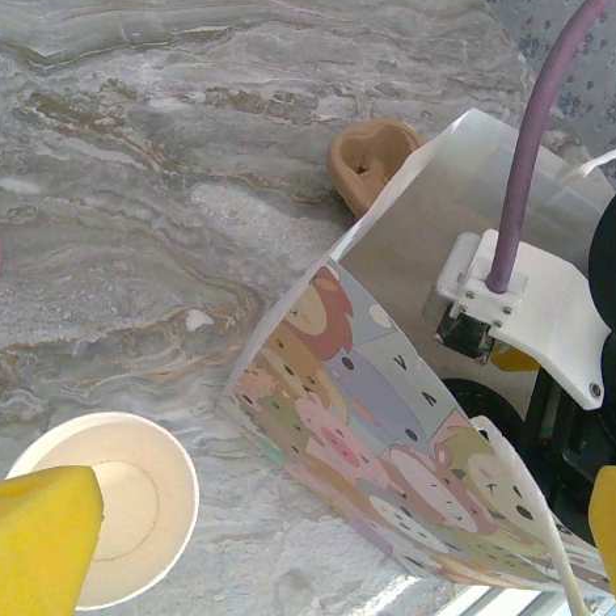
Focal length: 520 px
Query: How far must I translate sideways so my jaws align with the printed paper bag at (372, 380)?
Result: Right: 1.1cm.
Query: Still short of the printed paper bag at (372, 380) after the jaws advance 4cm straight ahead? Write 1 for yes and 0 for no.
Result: 1
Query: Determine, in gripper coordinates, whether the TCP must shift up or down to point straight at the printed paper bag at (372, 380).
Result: Down.
